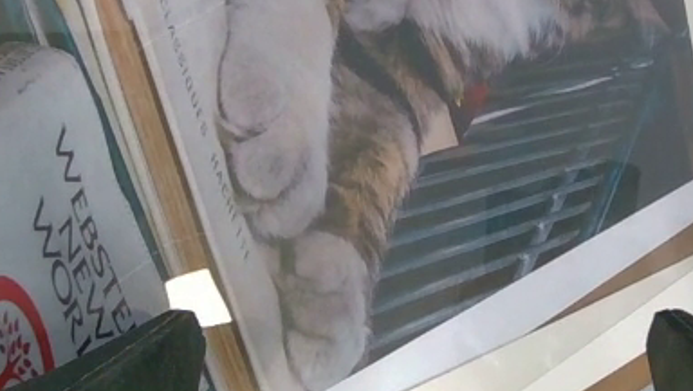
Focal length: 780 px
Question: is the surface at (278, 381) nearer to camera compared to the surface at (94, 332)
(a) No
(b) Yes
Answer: a

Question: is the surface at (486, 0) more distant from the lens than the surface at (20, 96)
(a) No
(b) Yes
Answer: b

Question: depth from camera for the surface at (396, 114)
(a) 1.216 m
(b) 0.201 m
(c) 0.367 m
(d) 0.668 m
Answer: b

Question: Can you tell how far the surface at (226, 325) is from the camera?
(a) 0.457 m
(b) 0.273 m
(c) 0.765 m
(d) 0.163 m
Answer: d

